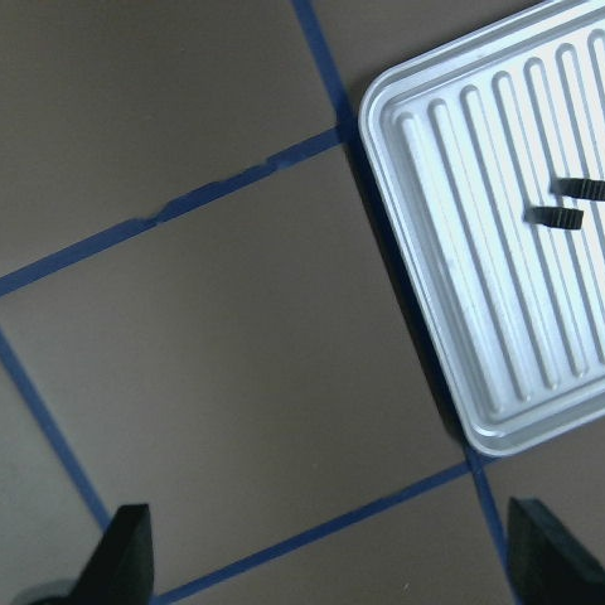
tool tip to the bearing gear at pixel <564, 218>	0.280 metres
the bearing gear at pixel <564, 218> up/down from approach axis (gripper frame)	up: 0.087 metres
